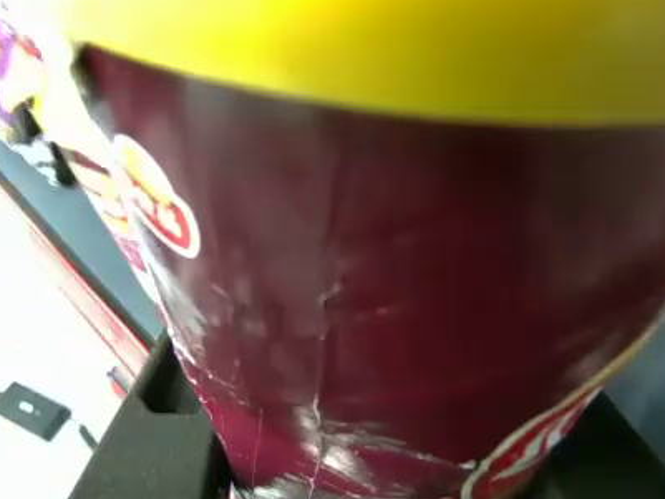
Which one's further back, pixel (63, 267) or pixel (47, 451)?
pixel (47, 451)

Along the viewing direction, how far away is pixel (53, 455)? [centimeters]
113.3

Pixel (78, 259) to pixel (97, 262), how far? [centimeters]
2.1

